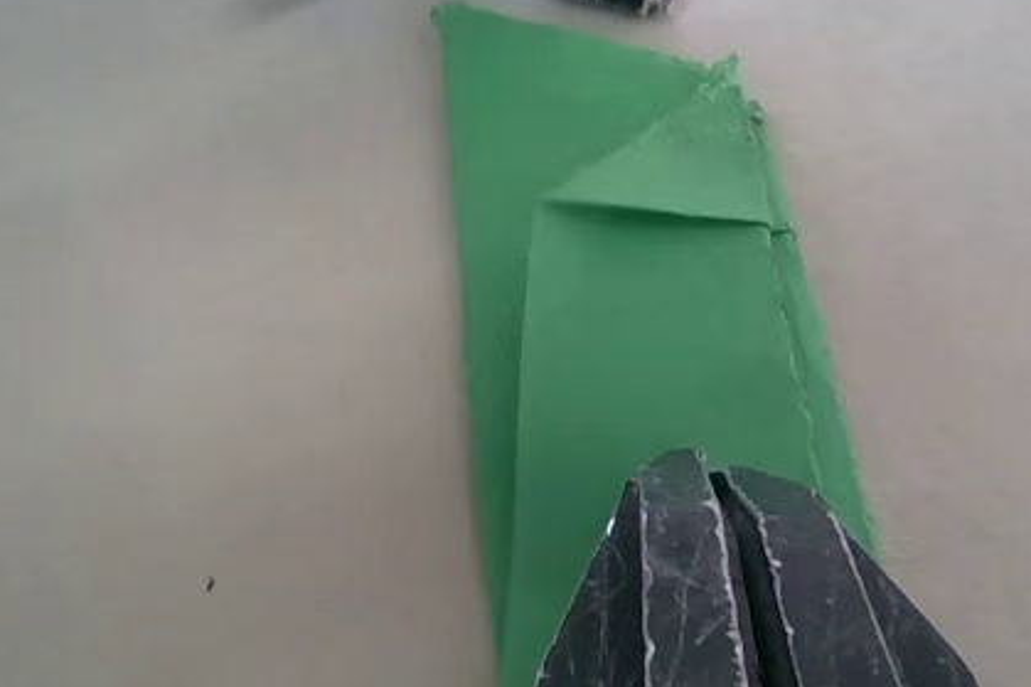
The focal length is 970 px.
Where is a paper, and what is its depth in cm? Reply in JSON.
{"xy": [640, 318], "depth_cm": 12.8}
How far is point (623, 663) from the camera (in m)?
0.07
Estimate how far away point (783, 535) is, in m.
0.07
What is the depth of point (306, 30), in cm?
17.9
